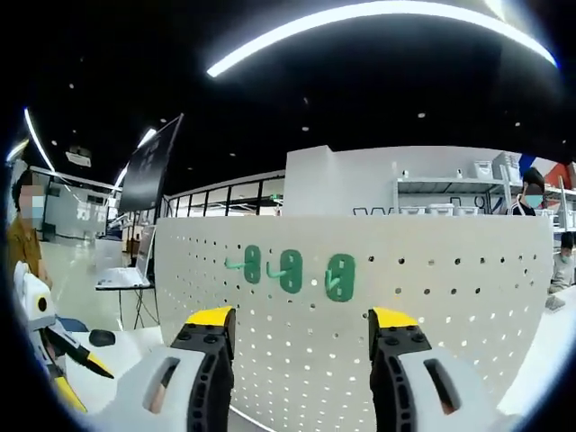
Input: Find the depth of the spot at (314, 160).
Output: 112.1 inches
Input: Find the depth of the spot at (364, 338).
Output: 5.7 inches
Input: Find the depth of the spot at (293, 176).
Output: 116.6 inches
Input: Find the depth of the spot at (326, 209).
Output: 103.4 inches
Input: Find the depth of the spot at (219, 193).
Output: 183.1 inches
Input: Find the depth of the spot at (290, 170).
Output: 118.9 inches
